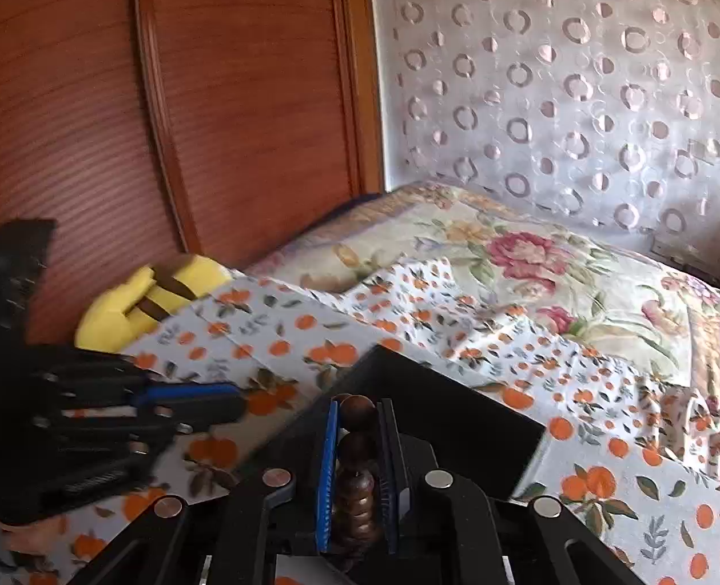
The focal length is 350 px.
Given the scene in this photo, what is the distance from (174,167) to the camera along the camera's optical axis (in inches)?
30.00

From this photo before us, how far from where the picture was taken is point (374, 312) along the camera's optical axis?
2.246ft

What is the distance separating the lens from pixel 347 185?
1.312 metres

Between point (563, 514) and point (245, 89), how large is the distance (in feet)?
3.517

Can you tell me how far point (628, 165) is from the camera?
4.346ft

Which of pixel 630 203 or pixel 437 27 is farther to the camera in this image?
pixel 437 27

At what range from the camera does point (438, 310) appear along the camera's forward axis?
29.87 inches

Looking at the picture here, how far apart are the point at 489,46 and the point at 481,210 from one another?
3.578ft

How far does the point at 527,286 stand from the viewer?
85.0 centimetres

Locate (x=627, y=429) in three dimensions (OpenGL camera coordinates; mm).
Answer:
(466, -224, -444)

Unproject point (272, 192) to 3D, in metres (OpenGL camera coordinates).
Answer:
(-0.270, 0.315, -1.048)

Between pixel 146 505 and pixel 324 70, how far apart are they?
1247 mm

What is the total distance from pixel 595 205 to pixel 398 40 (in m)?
1.485

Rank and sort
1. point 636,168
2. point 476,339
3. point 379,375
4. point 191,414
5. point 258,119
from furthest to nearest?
point 636,168
point 258,119
point 476,339
point 379,375
point 191,414

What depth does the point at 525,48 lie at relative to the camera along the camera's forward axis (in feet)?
4.459

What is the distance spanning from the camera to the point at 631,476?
172 millimetres

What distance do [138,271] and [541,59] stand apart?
76.38 inches

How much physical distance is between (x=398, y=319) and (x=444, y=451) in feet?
1.509

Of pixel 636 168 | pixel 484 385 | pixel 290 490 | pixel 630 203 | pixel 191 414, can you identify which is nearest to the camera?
pixel 290 490

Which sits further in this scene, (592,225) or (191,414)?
(592,225)

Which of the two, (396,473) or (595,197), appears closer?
(396,473)

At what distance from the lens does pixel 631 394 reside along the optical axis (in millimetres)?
511

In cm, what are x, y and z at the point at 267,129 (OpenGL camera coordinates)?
(-27.4, 49.4, -95.4)
